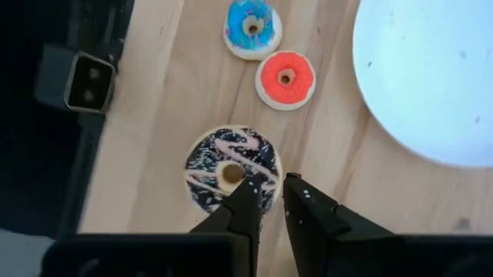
(1) Compute the depth of the dark sprinkled donut at pixel (233, 170) in camera coordinates.
(A) 195 mm (B) 308 mm
Solution: (A)
(2) Give the lateral move that would center the gripper on the dark sprinkled donut at pixel (233, 170).
(A) 22 mm to the left (B) 22 mm to the right
Solution: (A)
